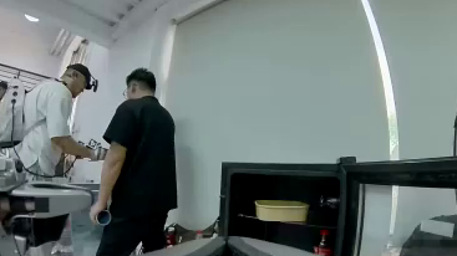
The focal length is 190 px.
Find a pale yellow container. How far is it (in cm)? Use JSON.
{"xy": [282, 209], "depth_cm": 53.7}
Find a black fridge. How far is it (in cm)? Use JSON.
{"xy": [228, 199], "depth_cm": 58.0}
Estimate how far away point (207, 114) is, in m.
1.443
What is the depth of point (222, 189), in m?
0.599
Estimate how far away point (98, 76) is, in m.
2.377
